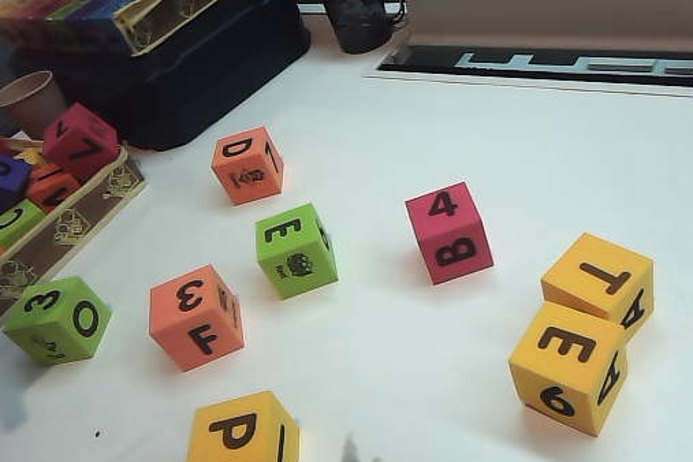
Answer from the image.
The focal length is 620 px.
* **more remote of the dark box at (185, 77) and the green cube at (58, 319):** dark box
* **the green cube at (58, 319) width across (centimetres):** 7.7
